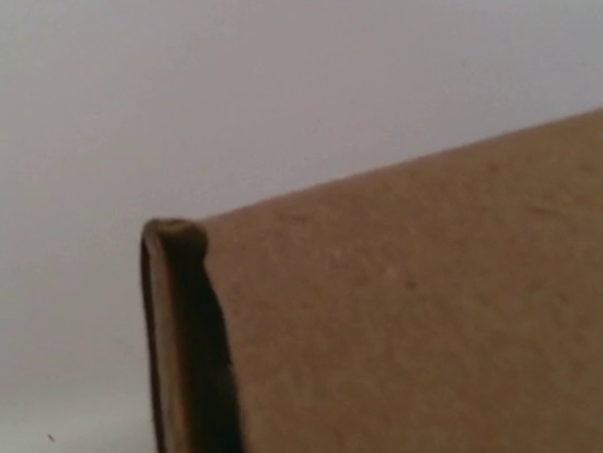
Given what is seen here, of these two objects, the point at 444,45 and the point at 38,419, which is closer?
the point at 38,419

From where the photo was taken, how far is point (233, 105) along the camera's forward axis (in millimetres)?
240

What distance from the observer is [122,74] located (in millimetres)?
232

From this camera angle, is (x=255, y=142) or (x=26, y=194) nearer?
(x=26, y=194)

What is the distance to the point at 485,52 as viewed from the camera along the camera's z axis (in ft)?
0.91

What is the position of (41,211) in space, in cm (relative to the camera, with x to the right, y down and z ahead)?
(-8.3, -0.5, 21.0)

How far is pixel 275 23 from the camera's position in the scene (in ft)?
0.84

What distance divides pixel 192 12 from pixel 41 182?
86 millimetres

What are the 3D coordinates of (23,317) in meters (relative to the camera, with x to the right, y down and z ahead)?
(-0.084, 0.027, 0.198)

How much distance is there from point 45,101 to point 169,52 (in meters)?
0.05

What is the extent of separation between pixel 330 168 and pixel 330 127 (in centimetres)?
1.7

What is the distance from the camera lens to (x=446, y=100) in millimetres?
265

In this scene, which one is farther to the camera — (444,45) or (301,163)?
(444,45)

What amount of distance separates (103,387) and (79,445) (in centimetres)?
1.7

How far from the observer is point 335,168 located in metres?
0.24

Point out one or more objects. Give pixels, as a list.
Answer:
- paper box (526, 382)

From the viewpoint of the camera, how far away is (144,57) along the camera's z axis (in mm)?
237

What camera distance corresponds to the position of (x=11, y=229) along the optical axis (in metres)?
0.20
